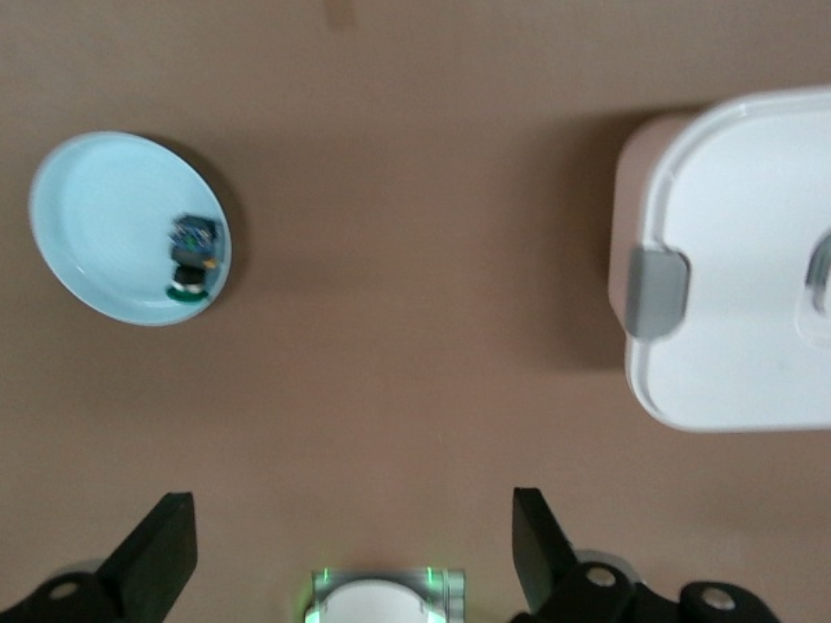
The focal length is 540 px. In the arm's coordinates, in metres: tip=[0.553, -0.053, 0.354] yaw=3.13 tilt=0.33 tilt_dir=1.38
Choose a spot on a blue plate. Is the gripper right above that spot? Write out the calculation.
Blue plate: pixel (111, 192)
Where the gripper would land: (402, 206)
Gap right in the picture ≈ -0.270 m
Gap up in the picture ≈ 0.017 m
Picture right, in the arm's axes = (cos(yaw), sin(yaw)) = (cos(3.13), sin(3.13)) = (-1.000, 0.012)
Picture up, in the arm's axes = (-sin(yaw), cos(yaw)) = (-0.012, -1.000)
Move = gap right × picture right + gap up × picture up = -0.270 × (-1.000, 0.012) + 0.017 × (-0.012, -1.000) = (0.270, -0.020) m
New position = tip + move = (0.553, -0.053) + (0.270, -0.020) = (0.823, -0.073) m
Length of the move = √(0.270² + (-0.020)²) = 0.271 m
Lined up (within 0.02 m)? 0.271 ≥ 0.02, so no
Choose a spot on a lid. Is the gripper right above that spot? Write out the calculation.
Lid: pixel (737, 203)
Where the gripper would land: (402, 206)
Gap right in the picture ≈ 0.212 m
Gap up in the picture ≈ 0.039 m
Picture right, in the arm's axes = (cos(yaw), sin(yaw)) = (cos(3.13), sin(3.13)) = (-1.000, 0.012)
Picture up, in the arm's axes = (-sin(yaw), cos(yaw)) = (-0.012, -1.000)
Move = gap right × picture right + gap up × picture up = 0.212 × (-1.000, 0.012) + 0.039 × (-0.012, -1.000) = (-0.212, -0.036) m
New position = tip + move = (0.553, -0.053) + (-0.212, -0.036) = (0.341, -0.089) m
Length of the move = √((-0.212)² + (-0.036)²) = 0.215 m
Lined up (within 0.02 m)? 0.215 ≥ 0.02, so no
